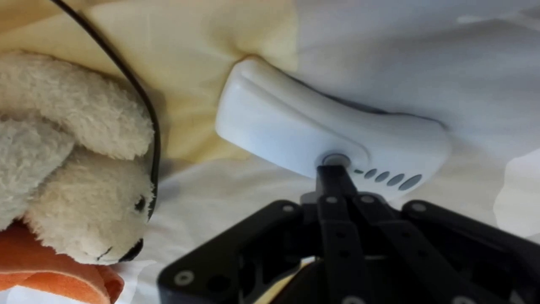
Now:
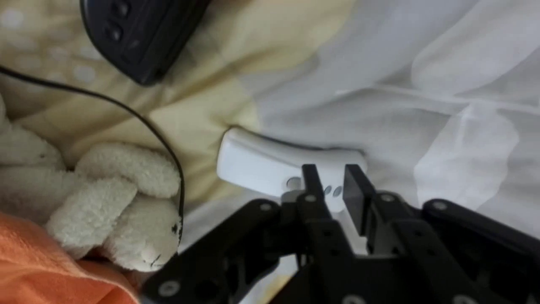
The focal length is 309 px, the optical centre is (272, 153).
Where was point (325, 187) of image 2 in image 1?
[380, 174]
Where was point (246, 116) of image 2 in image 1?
[275, 41]
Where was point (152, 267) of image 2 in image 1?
[98, 261]
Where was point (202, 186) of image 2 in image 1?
[189, 142]
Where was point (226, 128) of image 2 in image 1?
[237, 57]
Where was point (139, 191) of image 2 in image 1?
[78, 144]
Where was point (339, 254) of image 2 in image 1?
on the gripper
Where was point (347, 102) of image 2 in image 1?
[460, 40]
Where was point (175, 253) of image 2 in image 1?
[138, 244]
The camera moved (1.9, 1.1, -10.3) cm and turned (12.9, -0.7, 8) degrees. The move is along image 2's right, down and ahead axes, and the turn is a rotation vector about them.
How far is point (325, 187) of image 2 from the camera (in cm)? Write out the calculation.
Same point in image 1: (380, 174)
Lens distortion: small
With the camera's turn undone = (380, 174) rotated by (-12.9, 0.7, -8) degrees = (395, 230)
Parallax in x = 395 - 325 = 70 px
Pixels from centre = 395 - 272 = 123 px
Depth = (focal length * move right - pixels from centre * move ahead) / parallax = (309 * 1.9 - 123 * (-10.3)) / 70 = (587.1 - (-1266.9)) / 70 = 1854 / 70 = 26.5 cm
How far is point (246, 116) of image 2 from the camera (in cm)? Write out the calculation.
Same point in image 1: (275, 41)
Lens distortion: small
With the camera's turn undone = (275, 41) rotated by (-12.9, 0.7, -8) degrees = (268, 115)
Parallax in x = 268 - 246 = 22 px
Pixels from centre = 268 - 272 = -4 px
Depth = (focal length * move right - pixels from centre * move ahead) / parallax = (309 * 1.9 - (-4) * (-10.3)) / 22 = (587.1 - 41.2) / 22 = 545.9 / 22 = 24.8 cm
